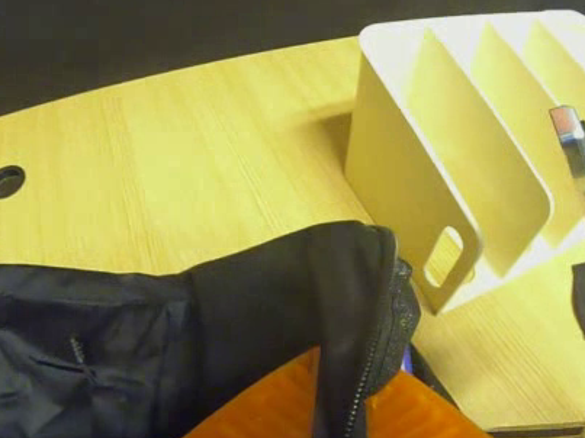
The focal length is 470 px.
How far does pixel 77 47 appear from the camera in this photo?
514 millimetres

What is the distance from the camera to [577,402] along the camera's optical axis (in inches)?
14.56

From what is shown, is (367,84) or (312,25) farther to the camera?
(312,25)

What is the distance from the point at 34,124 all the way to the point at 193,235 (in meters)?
0.31

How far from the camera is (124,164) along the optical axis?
528 millimetres

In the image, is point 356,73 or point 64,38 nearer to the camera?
point 64,38

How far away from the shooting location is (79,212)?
0.48m

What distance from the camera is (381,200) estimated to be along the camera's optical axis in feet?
1.53

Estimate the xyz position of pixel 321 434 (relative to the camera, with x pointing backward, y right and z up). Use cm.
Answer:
(-9.6, 0.6, -5.7)

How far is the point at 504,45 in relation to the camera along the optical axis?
415mm

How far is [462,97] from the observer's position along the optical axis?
40.2 centimetres

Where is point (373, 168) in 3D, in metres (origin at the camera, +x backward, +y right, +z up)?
(-0.459, 0.082, 0.057)

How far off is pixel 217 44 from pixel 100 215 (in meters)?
0.32

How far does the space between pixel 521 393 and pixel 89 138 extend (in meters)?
0.59

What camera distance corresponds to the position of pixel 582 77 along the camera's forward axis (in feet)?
1.35

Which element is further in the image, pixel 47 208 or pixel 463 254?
pixel 47 208

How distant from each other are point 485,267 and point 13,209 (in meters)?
0.53
